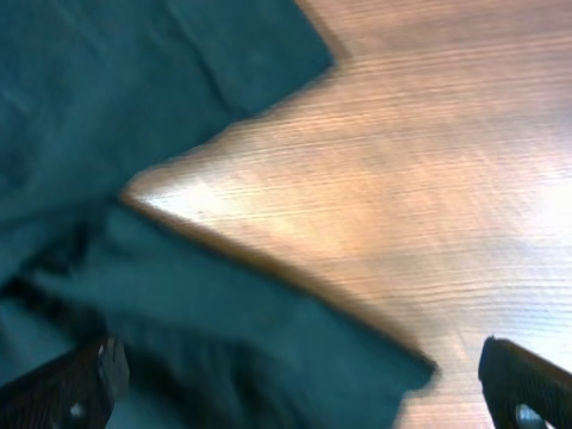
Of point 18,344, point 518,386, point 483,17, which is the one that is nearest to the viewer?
point 518,386

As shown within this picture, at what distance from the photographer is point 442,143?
0.595 ft

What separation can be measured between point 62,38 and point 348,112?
151 mm

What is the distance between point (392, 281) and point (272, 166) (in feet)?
0.272

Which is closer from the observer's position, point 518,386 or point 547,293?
point 518,386

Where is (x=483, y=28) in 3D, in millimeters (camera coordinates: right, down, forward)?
(92, -87, 175)

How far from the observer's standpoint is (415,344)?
19.1 cm

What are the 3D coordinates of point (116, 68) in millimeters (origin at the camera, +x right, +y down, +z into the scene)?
(-86, -74, 198)

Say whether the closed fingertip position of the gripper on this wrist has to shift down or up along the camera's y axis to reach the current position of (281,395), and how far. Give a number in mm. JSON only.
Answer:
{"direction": "down", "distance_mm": 57}

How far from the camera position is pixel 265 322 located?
7.71 inches

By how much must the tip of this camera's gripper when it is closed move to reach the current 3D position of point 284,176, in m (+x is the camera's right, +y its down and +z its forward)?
(-0.005, -0.053, 0.097)

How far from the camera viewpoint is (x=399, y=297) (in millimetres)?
190

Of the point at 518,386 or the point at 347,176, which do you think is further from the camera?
the point at 347,176

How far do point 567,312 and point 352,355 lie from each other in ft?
0.350

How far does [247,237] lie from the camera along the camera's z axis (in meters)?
0.197

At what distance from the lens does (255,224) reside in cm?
19.6

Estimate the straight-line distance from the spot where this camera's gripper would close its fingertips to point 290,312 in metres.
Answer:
0.101

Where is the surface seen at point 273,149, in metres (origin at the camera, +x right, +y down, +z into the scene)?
(-0.006, -0.032, 0.192)

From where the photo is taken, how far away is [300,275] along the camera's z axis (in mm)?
195

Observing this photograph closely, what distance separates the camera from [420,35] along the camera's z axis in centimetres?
17.9

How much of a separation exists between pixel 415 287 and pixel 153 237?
13.4 centimetres

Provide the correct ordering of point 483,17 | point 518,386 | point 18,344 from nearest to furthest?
1. point 518,386
2. point 483,17
3. point 18,344

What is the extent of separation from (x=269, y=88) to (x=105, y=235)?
0.113m

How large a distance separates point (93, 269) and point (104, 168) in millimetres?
52

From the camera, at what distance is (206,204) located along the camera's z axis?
0.651 feet

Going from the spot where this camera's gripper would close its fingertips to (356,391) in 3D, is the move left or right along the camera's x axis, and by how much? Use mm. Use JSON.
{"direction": "right", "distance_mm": 32}
